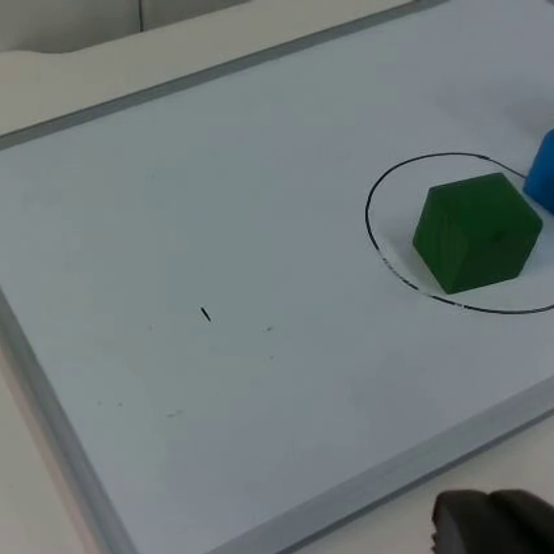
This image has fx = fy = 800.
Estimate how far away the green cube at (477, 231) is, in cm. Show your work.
Physical size ≈ 6.7 cm
Edge pixels: (464, 180), (490, 283)
Apparent size = √((490 − 464)² + (283 − 180)²) = 106 px
Depth = focal length × physical size ÷ apparent size = 800 × 6.7 ÷ 106 = 50.6 cm
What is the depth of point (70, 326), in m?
0.506
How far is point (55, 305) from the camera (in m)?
0.518
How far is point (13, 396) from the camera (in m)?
0.473
